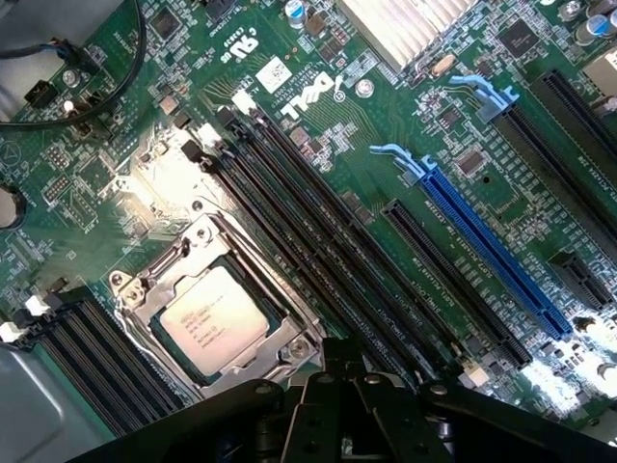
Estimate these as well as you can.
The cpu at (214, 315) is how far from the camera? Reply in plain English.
The camera's distance to the cpu at (214, 315) comes out to 17.2 cm.
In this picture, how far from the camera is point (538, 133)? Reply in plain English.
From the viewpoint of this photo, point (538, 133) is 14.9 cm away.
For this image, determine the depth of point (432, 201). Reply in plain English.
Point (432, 201) has a depth from the camera of 16.6 cm.
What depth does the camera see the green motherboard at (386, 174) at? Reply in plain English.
The camera sees the green motherboard at (386, 174) at a depth of 16.7 cm.
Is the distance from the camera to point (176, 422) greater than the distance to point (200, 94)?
Nope.
